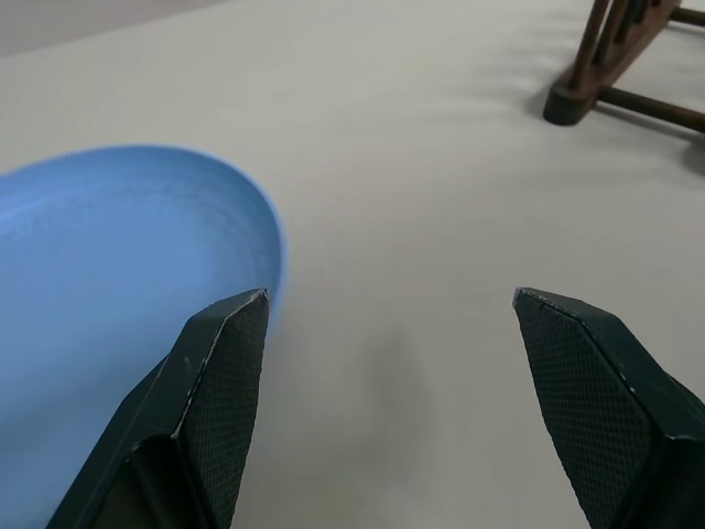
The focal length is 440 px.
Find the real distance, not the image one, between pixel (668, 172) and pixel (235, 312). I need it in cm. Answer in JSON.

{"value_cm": 24.8}

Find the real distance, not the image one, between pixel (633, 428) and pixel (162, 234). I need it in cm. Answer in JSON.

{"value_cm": 20.1}

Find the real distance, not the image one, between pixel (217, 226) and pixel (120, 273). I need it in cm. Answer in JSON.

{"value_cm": 4.8}

